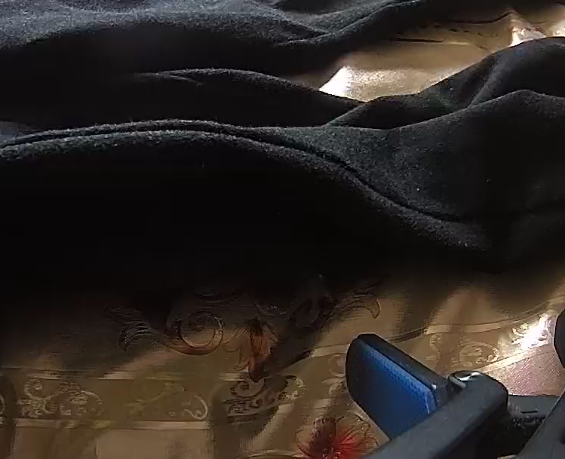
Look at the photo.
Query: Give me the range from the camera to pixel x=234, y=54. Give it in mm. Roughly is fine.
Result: ~264 mm
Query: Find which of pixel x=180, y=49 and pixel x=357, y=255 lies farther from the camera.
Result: pixel x=180, y=49
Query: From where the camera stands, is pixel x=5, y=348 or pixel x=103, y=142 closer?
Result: pixel x=103, y=142
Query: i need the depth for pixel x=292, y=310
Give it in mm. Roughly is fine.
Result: ~194 mm
